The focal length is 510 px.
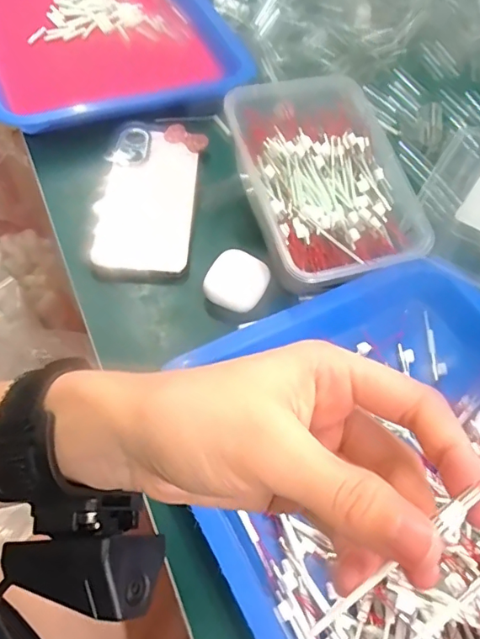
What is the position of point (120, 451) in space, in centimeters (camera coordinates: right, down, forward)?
(-4.3, 4.8, 18.3)

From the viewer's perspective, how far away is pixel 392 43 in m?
0.588

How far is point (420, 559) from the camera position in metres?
0.135

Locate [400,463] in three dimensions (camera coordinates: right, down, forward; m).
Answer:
(0.056, 0.051, 0.179)

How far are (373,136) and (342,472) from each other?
1.059ft

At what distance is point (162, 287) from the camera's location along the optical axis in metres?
0.400

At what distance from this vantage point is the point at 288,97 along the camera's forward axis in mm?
396

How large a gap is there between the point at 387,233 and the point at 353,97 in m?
0.115

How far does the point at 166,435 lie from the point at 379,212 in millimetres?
286

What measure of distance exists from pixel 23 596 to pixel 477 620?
1.185ft

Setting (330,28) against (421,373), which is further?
(330,28)

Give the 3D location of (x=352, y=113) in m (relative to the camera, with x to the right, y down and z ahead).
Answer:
(0.090, -0.164, 0.408)

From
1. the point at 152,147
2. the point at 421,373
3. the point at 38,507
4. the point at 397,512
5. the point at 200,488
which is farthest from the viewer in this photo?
the point at 152,147

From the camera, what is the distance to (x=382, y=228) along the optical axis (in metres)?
0.392

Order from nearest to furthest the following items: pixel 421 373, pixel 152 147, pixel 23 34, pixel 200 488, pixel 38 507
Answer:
pixel 200 488
pixel 38 507
pixel 421 373
pixel 152 147
pixel 23 34

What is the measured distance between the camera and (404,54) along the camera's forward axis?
0.582 m

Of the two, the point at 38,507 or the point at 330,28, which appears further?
the point at 330,28

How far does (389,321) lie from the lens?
0.398 m

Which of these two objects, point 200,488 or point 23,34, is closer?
point 200,488

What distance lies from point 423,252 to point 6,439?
0.989ft

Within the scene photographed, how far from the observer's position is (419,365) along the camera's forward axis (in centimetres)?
37.7

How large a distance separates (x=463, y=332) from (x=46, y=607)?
0.420 metres

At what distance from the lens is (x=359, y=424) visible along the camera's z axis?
191mm
